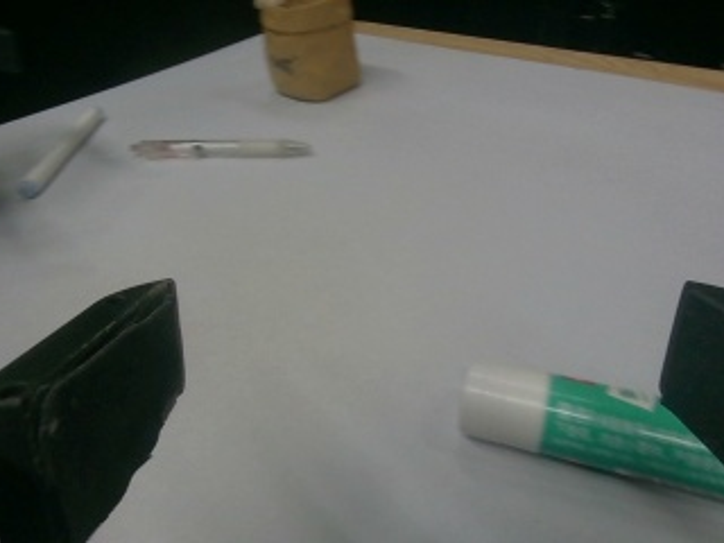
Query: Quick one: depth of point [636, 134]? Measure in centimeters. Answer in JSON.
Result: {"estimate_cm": 31.1}
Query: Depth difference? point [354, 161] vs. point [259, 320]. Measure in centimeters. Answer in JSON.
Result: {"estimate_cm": 10.6}
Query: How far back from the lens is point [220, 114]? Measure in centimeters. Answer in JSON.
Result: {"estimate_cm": 43.4}
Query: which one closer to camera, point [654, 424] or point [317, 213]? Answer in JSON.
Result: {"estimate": "point [654, 424]"}
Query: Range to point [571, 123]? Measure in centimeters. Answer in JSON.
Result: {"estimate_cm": 33.5}
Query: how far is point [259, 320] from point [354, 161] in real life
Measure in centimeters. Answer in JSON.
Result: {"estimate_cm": 14.9}
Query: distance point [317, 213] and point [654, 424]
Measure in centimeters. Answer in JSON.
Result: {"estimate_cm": 20.3}
